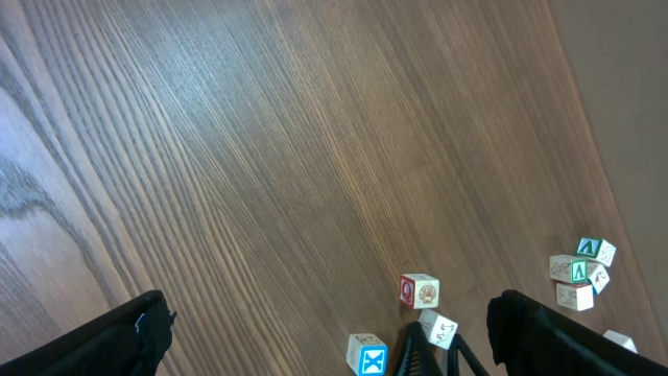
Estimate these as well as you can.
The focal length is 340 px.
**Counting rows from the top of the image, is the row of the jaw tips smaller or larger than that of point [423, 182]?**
larger

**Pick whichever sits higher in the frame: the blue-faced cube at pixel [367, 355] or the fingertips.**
the fingertips

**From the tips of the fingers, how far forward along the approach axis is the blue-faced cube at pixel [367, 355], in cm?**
15

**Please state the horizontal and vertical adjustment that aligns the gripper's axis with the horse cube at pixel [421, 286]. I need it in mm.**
right: 90 and down: 173

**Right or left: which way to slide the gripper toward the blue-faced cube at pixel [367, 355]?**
right

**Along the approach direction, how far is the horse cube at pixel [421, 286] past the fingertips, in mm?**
200

